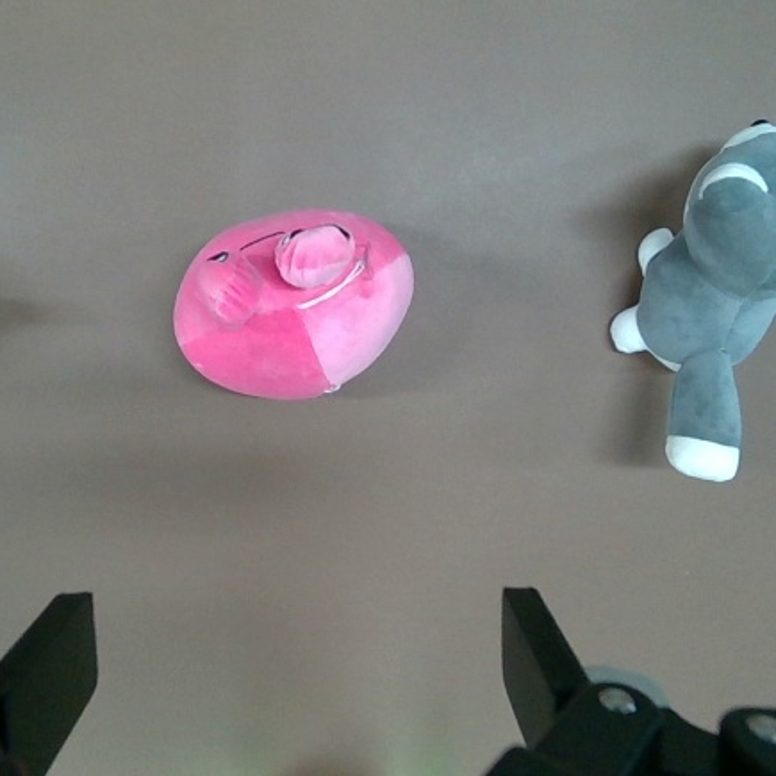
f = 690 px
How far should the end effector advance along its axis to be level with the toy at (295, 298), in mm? Roughly 311 mm.
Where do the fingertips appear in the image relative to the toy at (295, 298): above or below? Below.
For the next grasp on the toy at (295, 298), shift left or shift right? Left.
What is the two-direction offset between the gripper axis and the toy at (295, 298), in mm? 20 mm to the left, 59 mm up.
